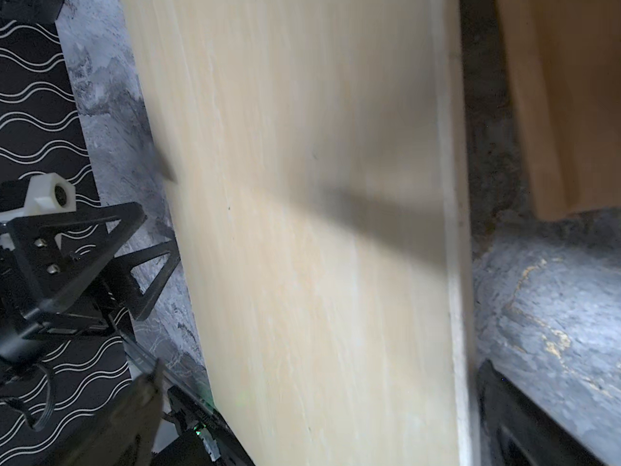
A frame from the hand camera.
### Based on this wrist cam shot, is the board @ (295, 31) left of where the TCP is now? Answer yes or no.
yes

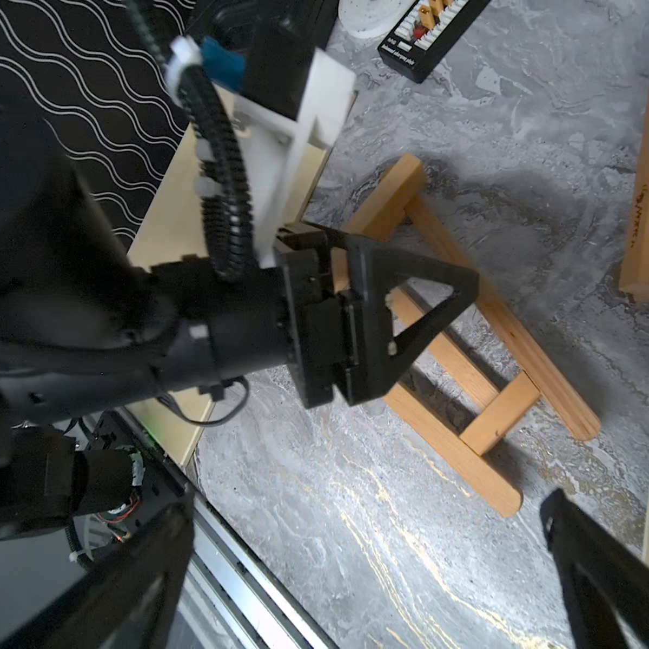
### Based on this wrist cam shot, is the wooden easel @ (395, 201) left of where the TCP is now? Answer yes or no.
no

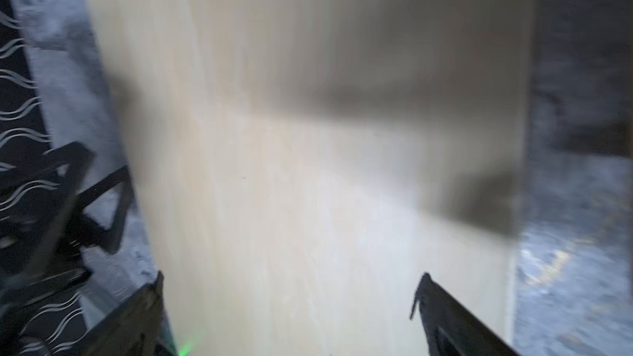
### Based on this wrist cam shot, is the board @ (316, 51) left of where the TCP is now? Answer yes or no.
no

